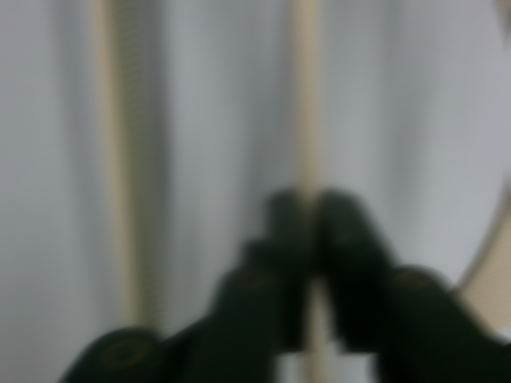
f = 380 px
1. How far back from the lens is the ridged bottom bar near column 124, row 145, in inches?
4.9in
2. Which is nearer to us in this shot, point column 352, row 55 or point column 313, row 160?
point column 313, row 160
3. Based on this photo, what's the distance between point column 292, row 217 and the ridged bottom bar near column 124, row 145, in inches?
2.7in
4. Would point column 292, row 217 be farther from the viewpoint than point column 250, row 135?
no
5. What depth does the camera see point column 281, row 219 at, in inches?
3.3in
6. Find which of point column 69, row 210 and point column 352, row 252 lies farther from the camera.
point column 69, row 210
